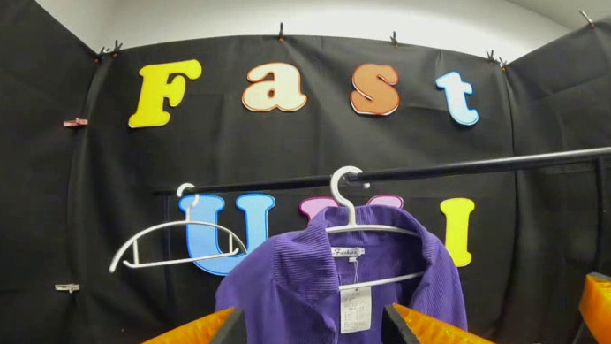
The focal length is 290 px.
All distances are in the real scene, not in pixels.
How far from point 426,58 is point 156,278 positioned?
4.674 feet

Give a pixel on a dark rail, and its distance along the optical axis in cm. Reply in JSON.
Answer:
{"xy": [418, 172], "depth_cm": 34.9}

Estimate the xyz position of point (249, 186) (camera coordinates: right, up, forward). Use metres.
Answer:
(-0.098, -0.028, 0.483)

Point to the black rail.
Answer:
[454, 167]

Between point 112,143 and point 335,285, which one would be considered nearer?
point 335,285

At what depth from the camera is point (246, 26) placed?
110.5 cm

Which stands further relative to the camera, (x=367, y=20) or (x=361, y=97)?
(x=367, y=20)

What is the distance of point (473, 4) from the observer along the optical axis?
1394 mm

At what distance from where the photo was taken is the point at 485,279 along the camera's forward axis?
0.843 meters

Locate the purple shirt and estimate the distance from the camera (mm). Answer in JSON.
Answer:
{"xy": [313, 324], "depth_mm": 322}

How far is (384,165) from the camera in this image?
91.0cm

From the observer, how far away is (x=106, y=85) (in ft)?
3.007

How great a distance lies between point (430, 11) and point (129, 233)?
207.7 centimetres

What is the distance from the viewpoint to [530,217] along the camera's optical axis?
2.729 feet

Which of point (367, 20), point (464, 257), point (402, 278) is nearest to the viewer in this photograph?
point (402, 278)

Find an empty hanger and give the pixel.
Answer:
[171,245]

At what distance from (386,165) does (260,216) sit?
45.2cm

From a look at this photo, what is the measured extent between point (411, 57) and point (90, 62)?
1379 millimetres

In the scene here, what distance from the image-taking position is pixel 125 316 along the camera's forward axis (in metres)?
0.794

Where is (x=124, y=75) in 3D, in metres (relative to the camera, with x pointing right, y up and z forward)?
(-0.752, 0.458, 0.933)

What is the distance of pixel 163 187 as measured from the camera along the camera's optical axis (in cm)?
88.9
